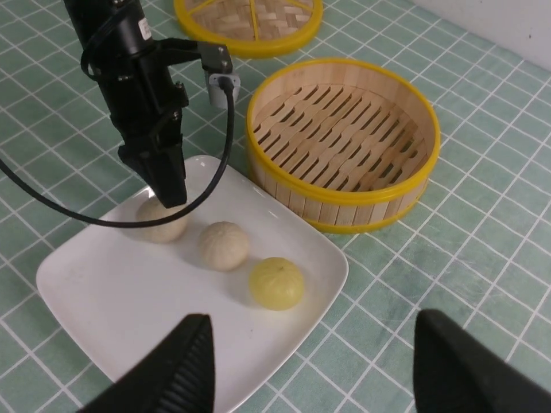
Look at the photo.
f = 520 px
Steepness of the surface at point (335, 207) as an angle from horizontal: 90°
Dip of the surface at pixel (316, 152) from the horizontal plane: 0°
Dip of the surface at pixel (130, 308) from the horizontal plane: 0°
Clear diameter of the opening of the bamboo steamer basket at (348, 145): 21.6 centimetres
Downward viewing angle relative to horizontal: 52°
